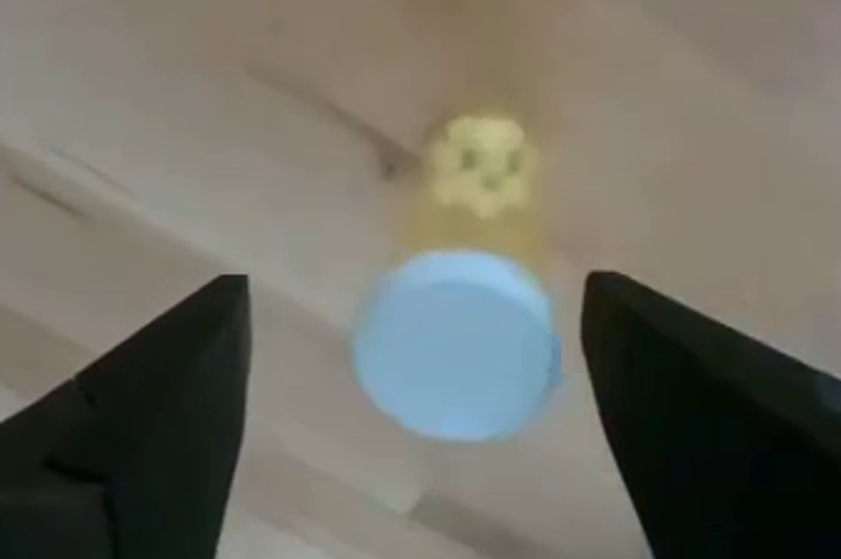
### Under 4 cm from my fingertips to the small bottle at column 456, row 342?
yes

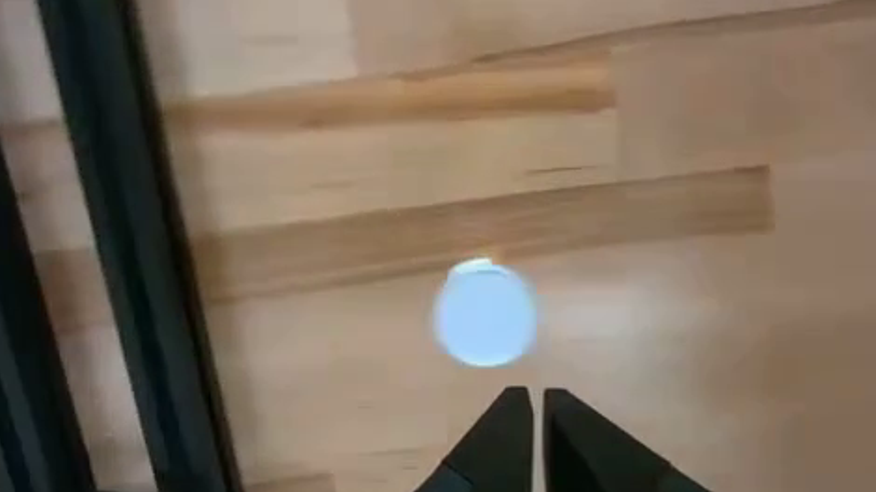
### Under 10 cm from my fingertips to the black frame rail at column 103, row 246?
no

